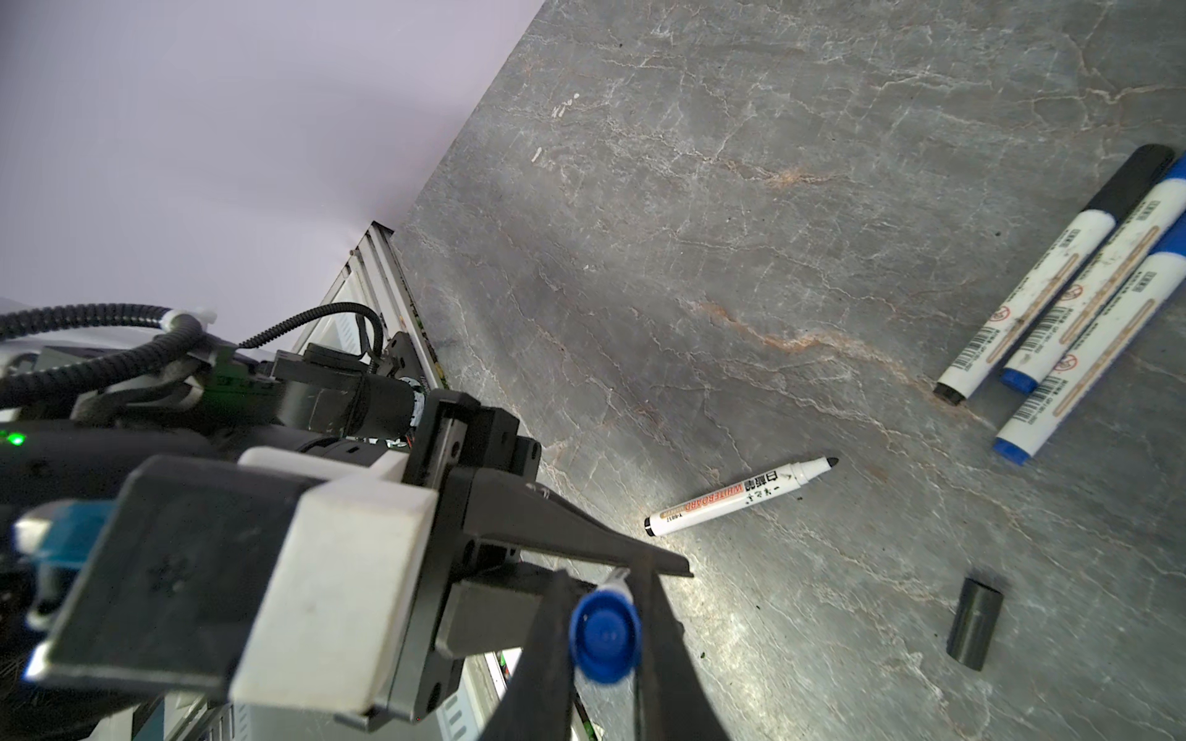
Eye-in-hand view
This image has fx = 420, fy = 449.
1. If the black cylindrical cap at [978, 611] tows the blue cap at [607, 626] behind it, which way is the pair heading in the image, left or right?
right
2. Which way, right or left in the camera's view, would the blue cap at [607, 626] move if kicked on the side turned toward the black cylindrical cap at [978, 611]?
left
